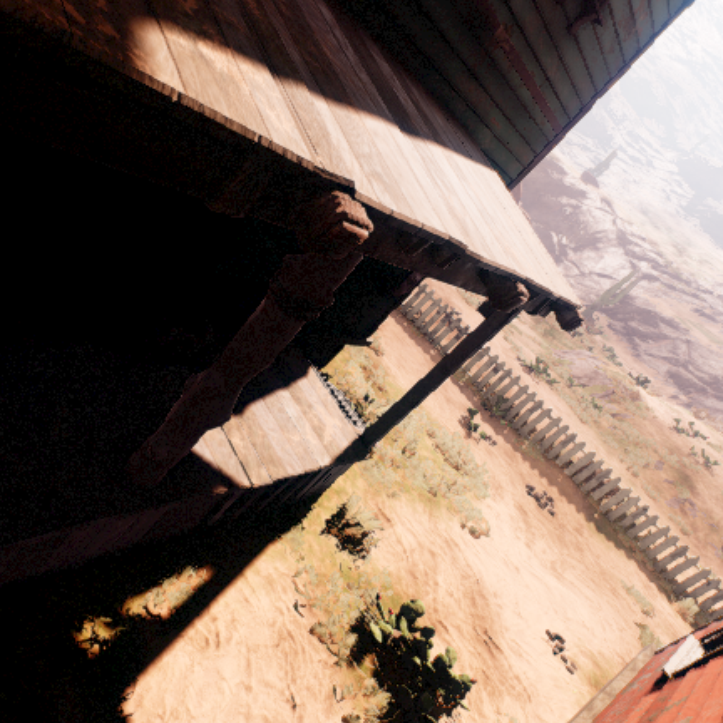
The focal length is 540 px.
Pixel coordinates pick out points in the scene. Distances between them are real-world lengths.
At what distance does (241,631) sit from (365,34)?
4.84m

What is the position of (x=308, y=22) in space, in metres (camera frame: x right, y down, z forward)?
(-0.26, -1.66, 2.45)

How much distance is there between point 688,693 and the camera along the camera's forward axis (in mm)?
4559

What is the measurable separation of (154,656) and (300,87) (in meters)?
4.03

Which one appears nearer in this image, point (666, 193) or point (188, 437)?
point (188, 437)

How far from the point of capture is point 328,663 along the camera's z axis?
513 centimetres

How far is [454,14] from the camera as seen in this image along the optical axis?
14.4ft

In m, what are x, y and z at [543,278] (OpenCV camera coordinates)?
(1.32, -0.63, 4.04)

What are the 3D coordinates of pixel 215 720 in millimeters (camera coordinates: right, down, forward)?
(-1077, 2558, 4047)

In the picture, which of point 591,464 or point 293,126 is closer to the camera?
point 293,126

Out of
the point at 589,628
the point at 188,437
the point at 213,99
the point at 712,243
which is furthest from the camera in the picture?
the point at 712,243

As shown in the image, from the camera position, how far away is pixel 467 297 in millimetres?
20066

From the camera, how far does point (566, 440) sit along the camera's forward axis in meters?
13.2

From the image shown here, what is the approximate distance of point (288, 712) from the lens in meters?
4.53

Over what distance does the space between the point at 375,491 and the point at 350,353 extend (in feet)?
10.5

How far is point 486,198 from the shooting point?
3963 millimetres

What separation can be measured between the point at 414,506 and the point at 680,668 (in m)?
3.45

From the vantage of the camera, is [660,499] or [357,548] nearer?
[357,548]

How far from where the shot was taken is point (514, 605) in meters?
8.09

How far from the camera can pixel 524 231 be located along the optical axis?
4748 mm

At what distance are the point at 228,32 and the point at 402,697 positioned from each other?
552cm

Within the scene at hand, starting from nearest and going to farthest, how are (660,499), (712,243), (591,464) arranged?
1. (591,464)
2. (660,499)
3. (712,243)

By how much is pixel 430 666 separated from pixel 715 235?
3423 inches
